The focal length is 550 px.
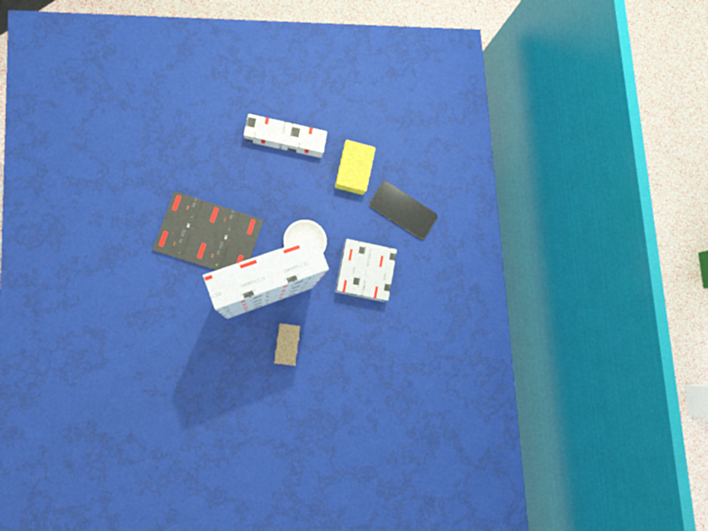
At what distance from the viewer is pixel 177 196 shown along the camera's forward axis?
1167mm

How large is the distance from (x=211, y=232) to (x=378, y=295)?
0.379 metres

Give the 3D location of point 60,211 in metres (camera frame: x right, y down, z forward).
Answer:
(-0.603, -0.110, 1.133)

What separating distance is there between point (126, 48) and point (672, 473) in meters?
1.313

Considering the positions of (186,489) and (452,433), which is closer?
(186,489)

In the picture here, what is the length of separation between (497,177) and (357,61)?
1.507 feet

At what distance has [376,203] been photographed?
1.238 m

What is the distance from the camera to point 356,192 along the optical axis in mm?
1231

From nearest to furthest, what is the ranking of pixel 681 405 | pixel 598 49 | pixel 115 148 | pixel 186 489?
pixel 598 49
pixel 186 489
pixel 115 148
pixel 681 405

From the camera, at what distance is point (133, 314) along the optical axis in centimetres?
112.8

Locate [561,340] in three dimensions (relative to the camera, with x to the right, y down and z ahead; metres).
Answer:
(0.431, 0.155, 1.144)

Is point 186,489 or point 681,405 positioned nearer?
point 186,489

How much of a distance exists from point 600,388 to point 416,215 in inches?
20.35

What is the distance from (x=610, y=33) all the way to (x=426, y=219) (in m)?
0.506

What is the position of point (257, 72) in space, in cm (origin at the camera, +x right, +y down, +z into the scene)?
(-21.9, -43.7, 124.5)

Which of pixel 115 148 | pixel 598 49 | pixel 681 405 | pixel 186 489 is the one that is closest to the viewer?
pixel 598 49

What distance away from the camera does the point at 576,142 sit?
106.6 centimetres

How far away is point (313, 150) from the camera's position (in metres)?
1.206

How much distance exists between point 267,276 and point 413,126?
1.970 ft

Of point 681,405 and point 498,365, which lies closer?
point 498,365

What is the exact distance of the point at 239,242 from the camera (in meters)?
1.174

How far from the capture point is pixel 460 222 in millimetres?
1274

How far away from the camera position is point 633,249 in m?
0.916
